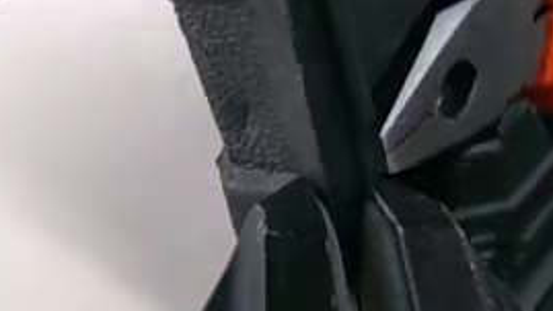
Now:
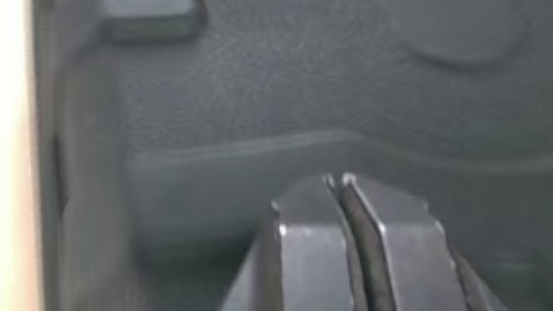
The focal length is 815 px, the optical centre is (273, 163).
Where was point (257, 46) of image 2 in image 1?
out of view
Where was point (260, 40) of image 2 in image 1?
out of view
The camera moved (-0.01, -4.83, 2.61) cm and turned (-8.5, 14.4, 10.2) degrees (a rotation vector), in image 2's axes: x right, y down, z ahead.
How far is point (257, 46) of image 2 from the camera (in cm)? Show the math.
In image 1: out of view, so can't triangulate
Depth by eye ~ 12.5 cm
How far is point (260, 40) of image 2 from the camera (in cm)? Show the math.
In image 1: out of view, so can't triangulate
Depth by eye ~ 12.5 cm
